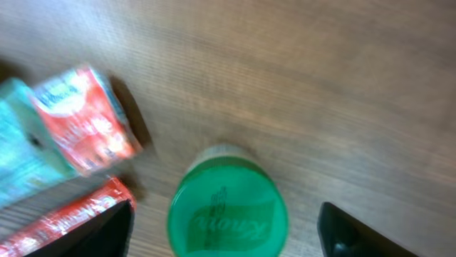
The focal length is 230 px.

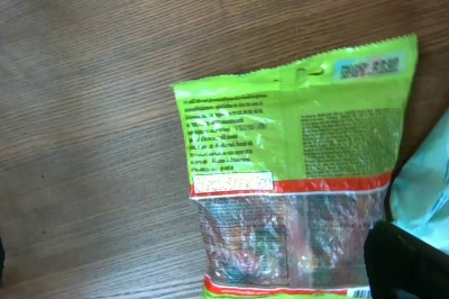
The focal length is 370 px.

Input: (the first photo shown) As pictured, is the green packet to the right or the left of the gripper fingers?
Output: Left
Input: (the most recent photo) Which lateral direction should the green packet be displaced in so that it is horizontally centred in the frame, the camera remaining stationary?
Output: Left
